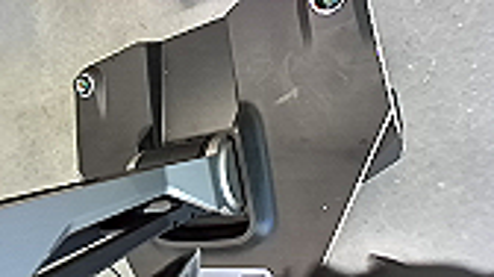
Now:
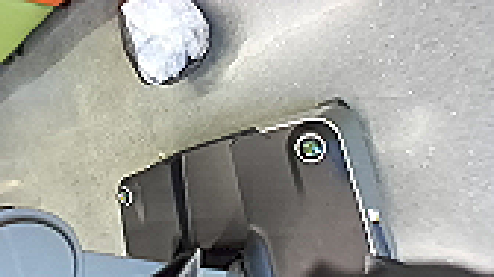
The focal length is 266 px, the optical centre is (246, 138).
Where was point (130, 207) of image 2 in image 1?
[90, 98]
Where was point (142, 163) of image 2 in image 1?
hidden
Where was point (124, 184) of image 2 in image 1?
[86, 72]
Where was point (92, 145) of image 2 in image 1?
[47, 70]
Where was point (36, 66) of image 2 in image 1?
out of view
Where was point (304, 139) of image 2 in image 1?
out of view
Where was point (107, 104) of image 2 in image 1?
[72, 20]
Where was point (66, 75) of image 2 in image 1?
out of view
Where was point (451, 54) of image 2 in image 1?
out of view
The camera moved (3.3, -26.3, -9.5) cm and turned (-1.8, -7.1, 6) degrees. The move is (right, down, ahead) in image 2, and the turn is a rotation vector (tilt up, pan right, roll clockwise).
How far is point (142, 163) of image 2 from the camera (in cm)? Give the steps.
Same point in image 1: hidden, so can't triangulate
Depth by eye: about 109.8 cm
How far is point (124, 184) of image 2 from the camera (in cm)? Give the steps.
Same point in image 1: (86, 72)
Lens distortion: small
Corrected for the turn = (86, 72) rotated by (1.8, 7.1, -6) degrees = (121, 82)
Disparity in y = 82 - 184 = -102 px
Pixels from centre = 82 - 138 = -56 px
Depth = (focal length * move down - pixels from centre * move ahead) / disparity = (266 * (-26.3) - (-56) * (-9.5)) / (-102) = (-6995.8 - 532) / (-102) = -7527.8 / (-102) = 73.8 cm
